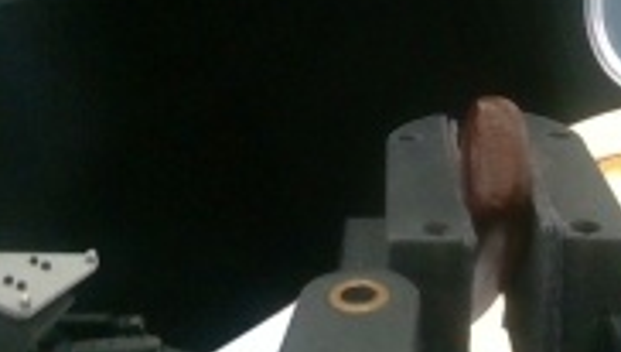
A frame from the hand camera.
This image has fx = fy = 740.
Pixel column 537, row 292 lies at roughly 8 centimeters from the camera.
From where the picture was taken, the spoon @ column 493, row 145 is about 9 centimeters away.
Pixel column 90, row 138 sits 123 centimeters from the camera.
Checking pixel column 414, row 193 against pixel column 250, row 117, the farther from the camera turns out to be pixel column 250, row 117.
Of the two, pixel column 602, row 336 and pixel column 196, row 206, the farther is pixel column 196, row 206.
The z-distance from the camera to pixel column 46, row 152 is 121 centimeters.
